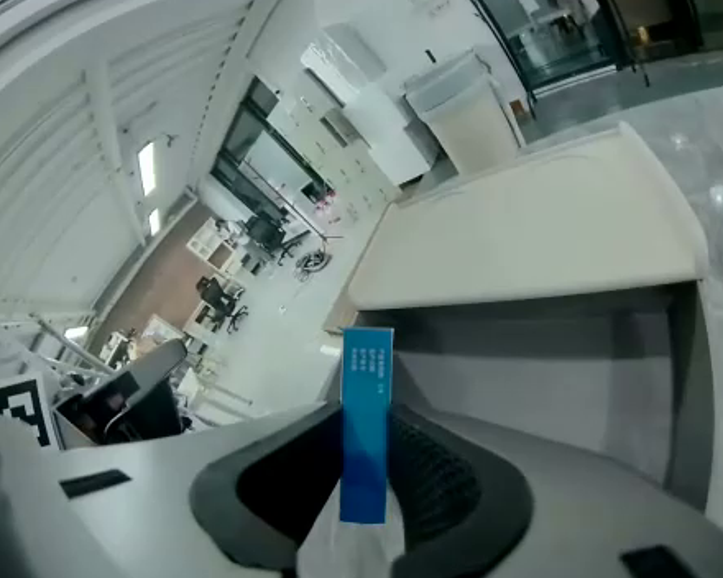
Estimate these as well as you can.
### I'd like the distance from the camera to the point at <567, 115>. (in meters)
Depth: 1.308 m.

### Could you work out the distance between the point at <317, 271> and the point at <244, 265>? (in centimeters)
Looks like 313.4 cm.

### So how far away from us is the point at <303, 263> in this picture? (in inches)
Maybe 144.0 in.

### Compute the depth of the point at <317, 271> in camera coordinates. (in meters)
Close to 3.360 m.

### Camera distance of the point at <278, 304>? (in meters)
Looks like 3.733 m.

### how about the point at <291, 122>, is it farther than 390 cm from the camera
No.

